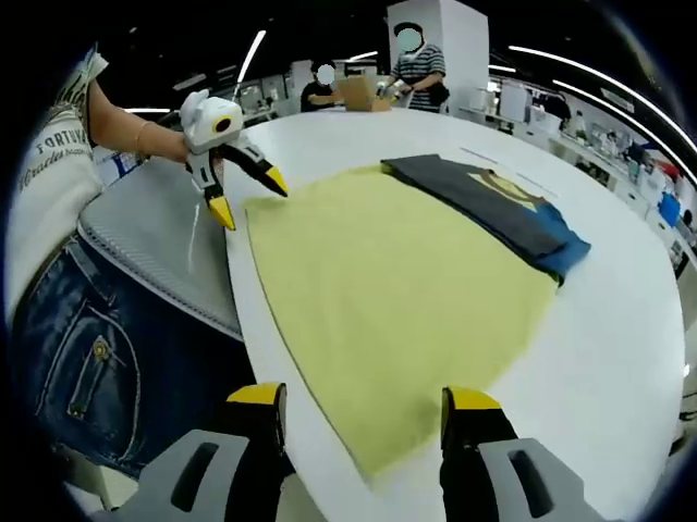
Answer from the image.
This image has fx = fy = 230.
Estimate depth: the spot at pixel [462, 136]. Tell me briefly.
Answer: In camera coordinates, the spot at pixel [462, 136] has a depth of 60.9 centimeters.
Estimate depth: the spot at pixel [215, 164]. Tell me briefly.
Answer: In camera coordinates, the spot at pixel [215, 164] has a depth of 23.8 centimeters.
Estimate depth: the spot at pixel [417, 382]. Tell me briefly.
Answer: In camera coordinates, the spot at pixel [417, 382] has a depth of 13.6 centimeters.
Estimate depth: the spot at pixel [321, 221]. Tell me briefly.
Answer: In camera coordinates, the spot at pixel [321, 221] has a depth of 26.7 centimeters.
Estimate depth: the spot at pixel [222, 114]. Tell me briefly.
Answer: In camera coordinates, the spot at pixel [222, 114] has a depth of 18.4 centimeters.
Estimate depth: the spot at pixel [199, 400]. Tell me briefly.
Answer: In camera coordinates, the spot at pixel [199, 400] has a depth of 12.6 centimeters.
